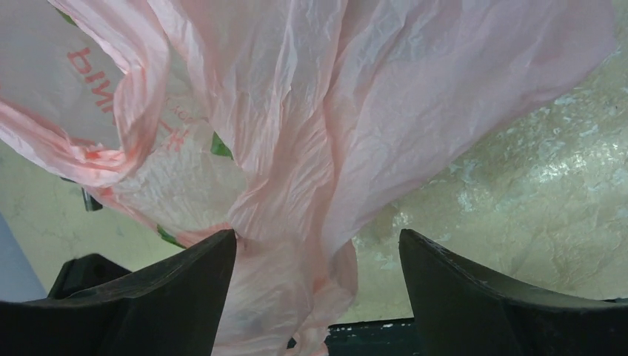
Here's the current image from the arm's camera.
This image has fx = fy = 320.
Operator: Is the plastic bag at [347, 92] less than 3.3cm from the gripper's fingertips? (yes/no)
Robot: no
